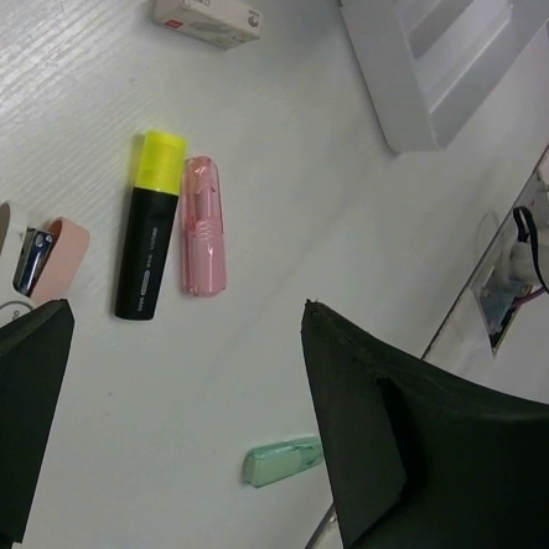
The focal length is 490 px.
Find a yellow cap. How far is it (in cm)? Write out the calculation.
Location: (159, 171)
Endpoints: (156, 191), (168, 134)
Span in the image = √((168 − 156)² + (191 − 134)²) = 58 px
Real span ≈ 3.2 cm
Distance = focal length × real span / span in the image = 490 × 3.2 / 58 = 27.0 cm
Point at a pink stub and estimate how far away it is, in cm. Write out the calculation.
Location: (203, 267)
Endpoints: (200, 156), (205, 296)
Span in the image = √((205 − 200)² + (296 − 156)²) = 140 px
Real span ≈ 8.4 cm
Distance = focal length × real span / span in the image = 490 × 8.4 / 140 = 29.4 cm
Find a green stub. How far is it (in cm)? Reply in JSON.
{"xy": [272, 462], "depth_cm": 35.7}
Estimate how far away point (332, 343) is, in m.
0.114
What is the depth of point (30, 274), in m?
0.222
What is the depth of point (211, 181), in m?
0.293
